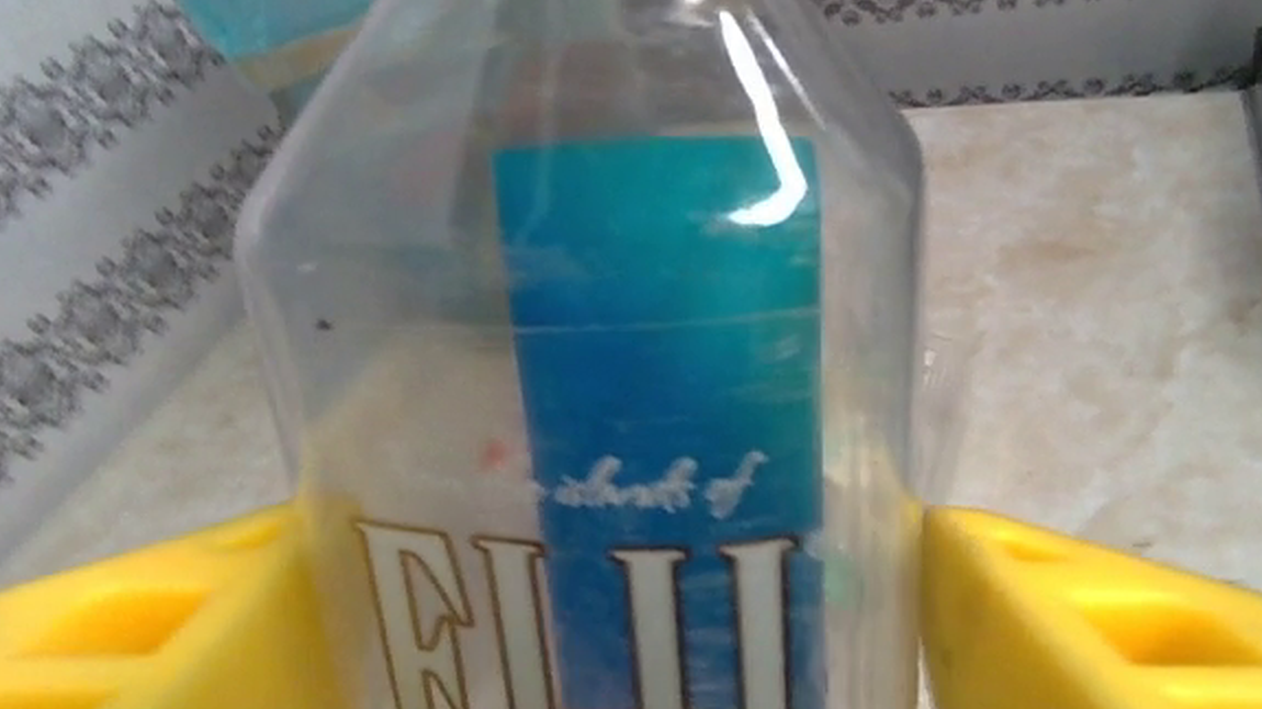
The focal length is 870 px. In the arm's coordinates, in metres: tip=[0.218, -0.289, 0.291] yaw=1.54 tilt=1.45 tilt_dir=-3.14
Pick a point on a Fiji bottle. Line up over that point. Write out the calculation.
Fiji bottle: at (606, 356)
Going straight down, the gripper lands at: (642, 546)
Gap right in the picture ≈ 0.008 m (measured in the arm's xy plane; from this camera angle, the point appears left of the landing spot)
Gap up in the picture ≈ -0.012 m (measured in the arm's xy plane; from this camera angle, the point appears above the landing spot)
Picture right, in the arm's axes = (cos(yaw), sin(yaw)) = (cos(1.54), sin(1.54)) = (0.031, 1.000)
Picture up, in the arm's axes = (-sin(yaw), cos(yaw)) = (-1.000, 0.031)
Move = gap right * picture right + gap up * picture up = 0.008 * (0.031, 1.000) + (-0.012) * (-1.000, 0.031) = (0.012, 0.008) m
Goal = tip + move = (0.218, -0.289) + (0.012, 0.008) = (0.230, -0.281) m
Distance to move = sqrt(0.012^2 + 0.008^2) = 0.014 m
Already lined up (within 0.02 m)? 0.014 < 0.02, so yes
